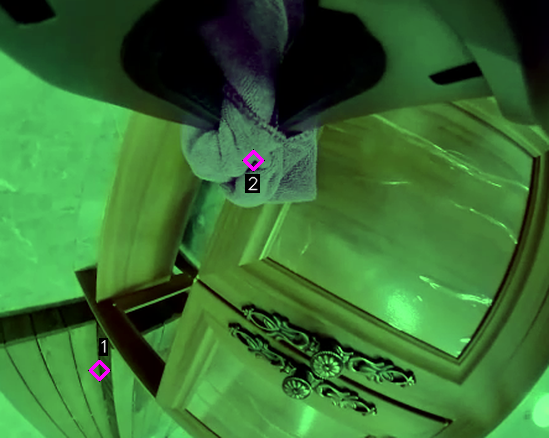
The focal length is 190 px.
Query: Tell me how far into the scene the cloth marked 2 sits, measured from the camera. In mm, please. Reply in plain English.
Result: Estimated at 96 mm.
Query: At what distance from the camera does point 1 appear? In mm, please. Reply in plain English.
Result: The camera is 363 mm from point 1.
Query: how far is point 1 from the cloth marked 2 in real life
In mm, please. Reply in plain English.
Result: Estimated: 844 mm.
